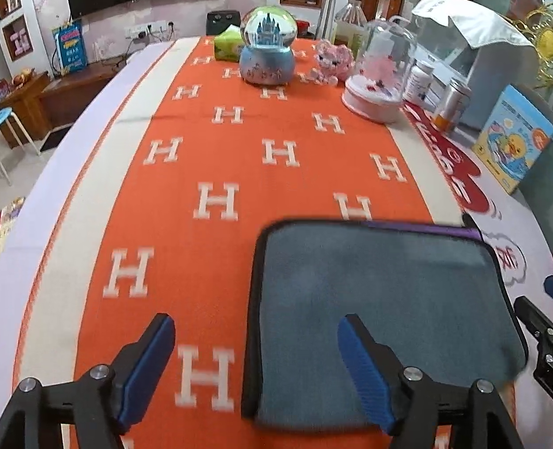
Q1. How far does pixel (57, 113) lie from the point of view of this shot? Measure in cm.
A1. 150.8 cm.

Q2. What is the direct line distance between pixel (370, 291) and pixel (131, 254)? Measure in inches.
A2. 8.8 in.

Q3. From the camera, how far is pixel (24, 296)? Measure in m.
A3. 0.186 m.

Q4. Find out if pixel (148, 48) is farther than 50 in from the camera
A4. Nope.

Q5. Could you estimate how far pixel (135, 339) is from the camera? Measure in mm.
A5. 187 mm.

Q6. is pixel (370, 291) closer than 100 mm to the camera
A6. Nope.

